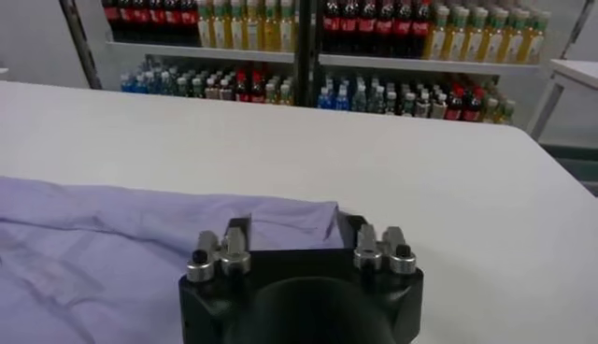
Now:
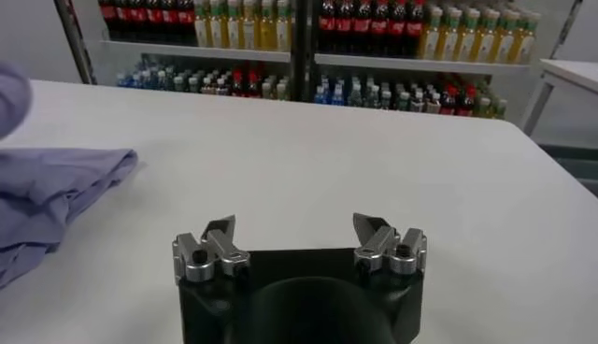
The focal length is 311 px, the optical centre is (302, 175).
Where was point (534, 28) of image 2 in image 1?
[544, 27]
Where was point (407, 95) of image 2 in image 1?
[413, 96]
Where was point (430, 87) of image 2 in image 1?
[436, 87]
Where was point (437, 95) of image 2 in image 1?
[444, 96]
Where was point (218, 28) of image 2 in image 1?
[221, 29]
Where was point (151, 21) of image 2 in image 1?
[155, 21]
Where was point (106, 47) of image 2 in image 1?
[109, 48]
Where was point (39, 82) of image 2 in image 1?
[41, 87]
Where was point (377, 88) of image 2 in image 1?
[382, 89]
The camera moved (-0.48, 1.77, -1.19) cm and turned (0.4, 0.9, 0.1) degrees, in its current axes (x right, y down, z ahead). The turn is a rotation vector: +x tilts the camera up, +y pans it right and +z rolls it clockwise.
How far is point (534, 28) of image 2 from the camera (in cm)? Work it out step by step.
In image 1: (544, 27)
Lens distortion: small
Without the rotation = (544, 27) rotated by (-0.4, -0.9, -0.1) degrees = (535, 31)
Shift in y = 31 - 28 = 3 px, too small to triangulate
Depth ≈ 120.5 cm
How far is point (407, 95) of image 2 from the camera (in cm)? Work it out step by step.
In image 1: (413, 96)
Lens distortion: small
Without the rotation = (413, 96) rotated by (-0.4, -0.9, -0.1) degrees = (407, 99)
Shift in y = 99 - 95 = 4 px, too small to triangulate
Depth ≈ 138.1 cm
